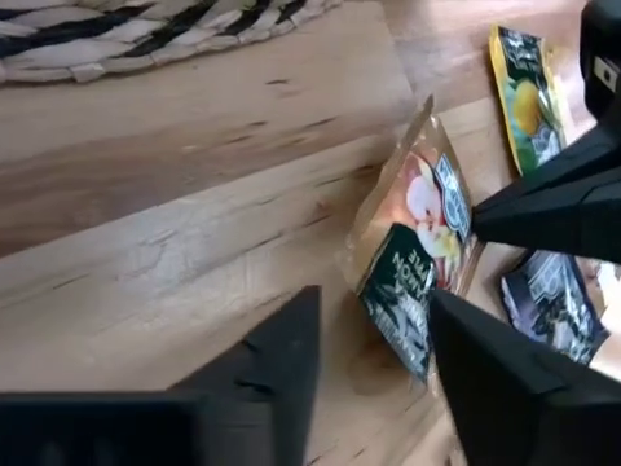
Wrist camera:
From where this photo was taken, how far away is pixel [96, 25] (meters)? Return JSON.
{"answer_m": 0.082}
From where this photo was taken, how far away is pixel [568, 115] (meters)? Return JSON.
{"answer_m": 0.201}
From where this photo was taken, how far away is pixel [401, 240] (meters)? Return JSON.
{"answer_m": 0.120}
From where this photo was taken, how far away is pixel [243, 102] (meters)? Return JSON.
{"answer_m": 0.100}
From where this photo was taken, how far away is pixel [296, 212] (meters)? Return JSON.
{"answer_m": 0.104}
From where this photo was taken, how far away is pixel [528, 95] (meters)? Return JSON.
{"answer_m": 0.176}
